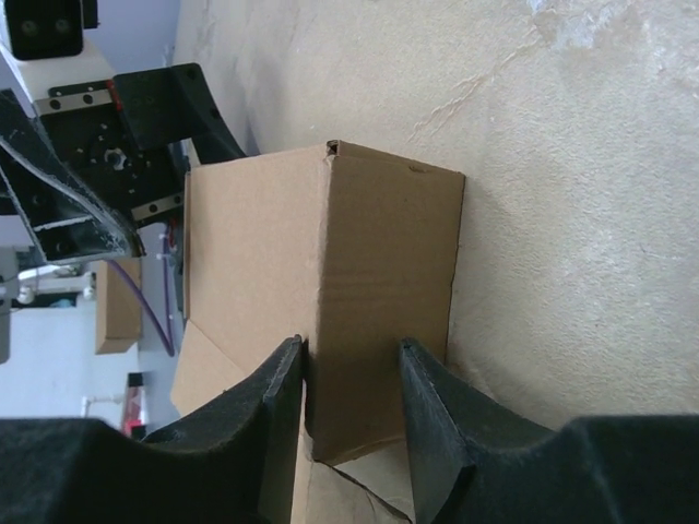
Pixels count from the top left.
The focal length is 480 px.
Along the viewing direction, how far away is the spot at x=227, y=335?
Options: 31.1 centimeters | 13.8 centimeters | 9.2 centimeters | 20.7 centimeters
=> 20.7 centimeters
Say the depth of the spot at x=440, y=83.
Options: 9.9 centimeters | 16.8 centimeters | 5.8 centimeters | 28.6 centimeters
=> 16.8 centimeters
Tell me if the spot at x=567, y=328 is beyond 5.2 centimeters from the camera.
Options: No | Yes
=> Yes
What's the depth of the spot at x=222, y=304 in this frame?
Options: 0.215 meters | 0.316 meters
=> 0.215 meters
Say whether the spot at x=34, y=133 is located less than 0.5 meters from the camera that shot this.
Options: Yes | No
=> Yes
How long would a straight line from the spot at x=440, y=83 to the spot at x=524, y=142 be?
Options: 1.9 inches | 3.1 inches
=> 1.9 inches
